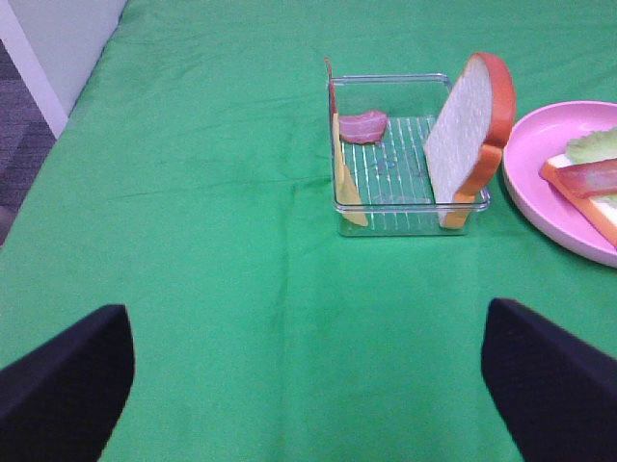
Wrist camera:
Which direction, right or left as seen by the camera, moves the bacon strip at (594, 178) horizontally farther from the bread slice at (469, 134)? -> Right
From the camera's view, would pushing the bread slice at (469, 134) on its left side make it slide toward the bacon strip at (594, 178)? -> Yes
